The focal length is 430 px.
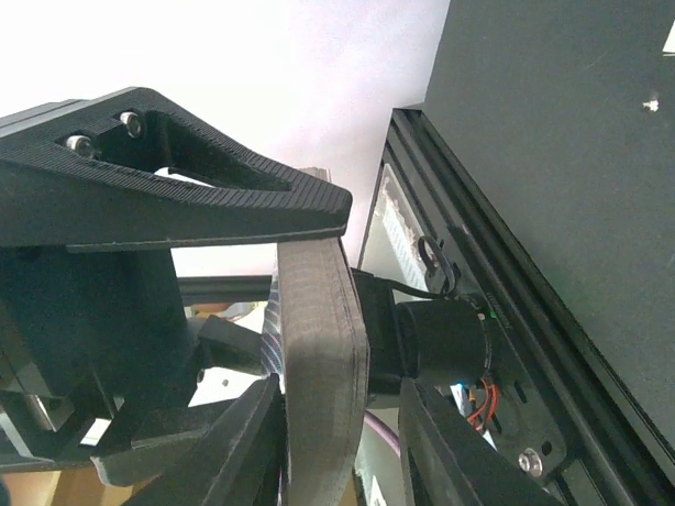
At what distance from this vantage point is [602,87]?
22.1cm

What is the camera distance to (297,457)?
86 millimetres

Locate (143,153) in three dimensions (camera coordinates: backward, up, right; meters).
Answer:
(-0.120, 0.028, -0.055)

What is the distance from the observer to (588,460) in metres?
0.233

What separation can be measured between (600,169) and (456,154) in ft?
0.535

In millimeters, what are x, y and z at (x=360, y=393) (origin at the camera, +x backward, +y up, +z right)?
(-80, -26, 4)

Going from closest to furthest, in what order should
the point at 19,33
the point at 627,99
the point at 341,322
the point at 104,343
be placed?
the point at 341,322 → the point at 104,343 → the point at 627,99 → the point at 19,33

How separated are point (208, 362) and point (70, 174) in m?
0.103

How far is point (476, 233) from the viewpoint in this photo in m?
0.344

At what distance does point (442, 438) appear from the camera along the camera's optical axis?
2.54 inches

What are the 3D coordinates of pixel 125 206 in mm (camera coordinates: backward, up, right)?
(-89, 10, -44)

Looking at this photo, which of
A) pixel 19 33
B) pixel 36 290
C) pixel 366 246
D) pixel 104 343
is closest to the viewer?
pixel 36 290

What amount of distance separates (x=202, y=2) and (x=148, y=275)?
15.05 inches

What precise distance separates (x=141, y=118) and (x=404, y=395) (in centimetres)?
10.0

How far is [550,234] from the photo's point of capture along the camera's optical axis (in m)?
0.263

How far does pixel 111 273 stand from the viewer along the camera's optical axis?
127mm

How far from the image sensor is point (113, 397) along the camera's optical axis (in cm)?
13.6

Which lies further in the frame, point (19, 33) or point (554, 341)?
point (19, 33)

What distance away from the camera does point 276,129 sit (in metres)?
0.531

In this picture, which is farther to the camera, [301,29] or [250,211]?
[301,29]

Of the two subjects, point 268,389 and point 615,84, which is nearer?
point 268,389

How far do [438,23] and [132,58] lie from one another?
329mm

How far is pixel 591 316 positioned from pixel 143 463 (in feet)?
0.731
